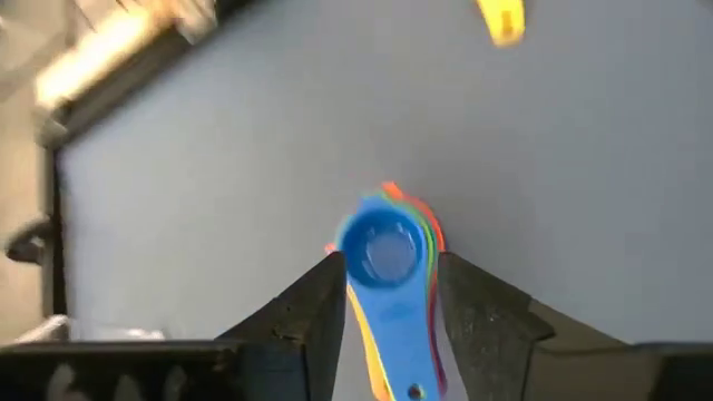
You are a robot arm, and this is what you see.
**Is the blue cup at (384, 247) within 2 in of the gripper's line of approach? Return a boolean.**
false

**how far do I still have to push forward to be even with the blue cup at (384, 247)**
about 5.5 in

